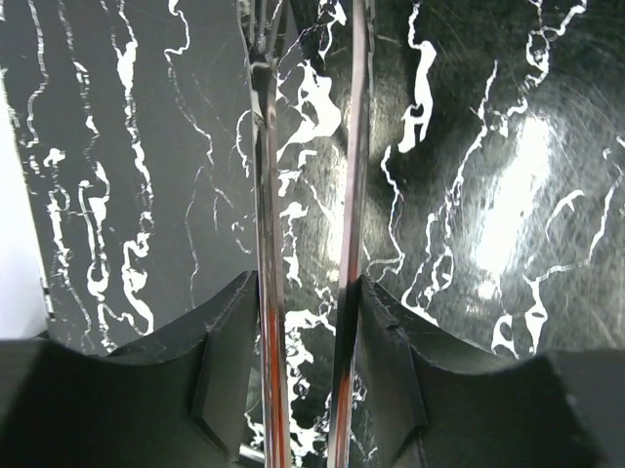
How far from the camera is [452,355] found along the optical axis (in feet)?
0.247

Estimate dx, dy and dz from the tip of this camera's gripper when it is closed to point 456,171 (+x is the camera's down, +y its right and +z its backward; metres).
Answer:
(-0.054, 0.075, -0.046)

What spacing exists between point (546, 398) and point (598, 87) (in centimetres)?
18.1

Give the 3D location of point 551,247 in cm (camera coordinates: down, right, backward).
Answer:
(0.5, 12.2, -19.4)

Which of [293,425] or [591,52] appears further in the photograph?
[293,425]

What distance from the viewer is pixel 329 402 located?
28.3cm

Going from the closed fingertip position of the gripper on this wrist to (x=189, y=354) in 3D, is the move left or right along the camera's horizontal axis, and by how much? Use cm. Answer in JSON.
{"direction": "left", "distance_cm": 2.2}

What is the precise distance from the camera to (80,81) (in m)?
0.249

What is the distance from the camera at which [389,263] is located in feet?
0.743

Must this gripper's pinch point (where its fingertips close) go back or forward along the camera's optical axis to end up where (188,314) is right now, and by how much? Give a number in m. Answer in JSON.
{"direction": "back", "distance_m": 0.048}

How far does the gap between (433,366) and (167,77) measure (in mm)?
229

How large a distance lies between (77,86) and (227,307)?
230 mm

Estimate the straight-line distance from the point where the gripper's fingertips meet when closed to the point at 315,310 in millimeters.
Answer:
111

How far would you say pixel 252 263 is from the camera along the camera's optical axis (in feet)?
0.847

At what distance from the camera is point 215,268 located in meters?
0.270

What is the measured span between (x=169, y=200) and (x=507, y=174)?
209mm

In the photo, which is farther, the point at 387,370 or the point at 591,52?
the point at 591,52

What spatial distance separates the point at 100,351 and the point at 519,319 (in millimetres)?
350

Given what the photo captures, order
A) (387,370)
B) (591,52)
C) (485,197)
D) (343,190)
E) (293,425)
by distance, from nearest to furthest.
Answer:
(387,370)
(591,52)
(485,197)
(343,190)
(293,425)

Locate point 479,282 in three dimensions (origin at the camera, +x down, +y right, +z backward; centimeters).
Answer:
(2.5, 9.3, -21.3)

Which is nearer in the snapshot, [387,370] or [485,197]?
[387,370]

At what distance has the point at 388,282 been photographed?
23.1cm

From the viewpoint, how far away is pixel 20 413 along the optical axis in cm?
3.3

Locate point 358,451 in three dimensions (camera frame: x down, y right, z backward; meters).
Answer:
(0.167, 0.035, -0.293)

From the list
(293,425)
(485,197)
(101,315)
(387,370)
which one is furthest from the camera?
(101,315)

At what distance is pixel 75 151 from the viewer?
0.272 meters

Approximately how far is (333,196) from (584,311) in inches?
5.85
